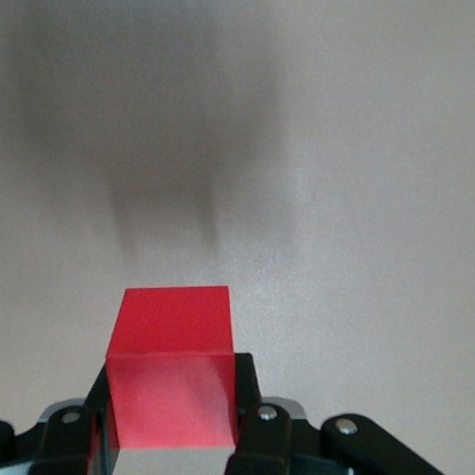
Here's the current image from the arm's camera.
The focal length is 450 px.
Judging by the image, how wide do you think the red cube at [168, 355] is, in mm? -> 36 mm.
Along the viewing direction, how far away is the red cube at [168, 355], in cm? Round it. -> 13 cm.
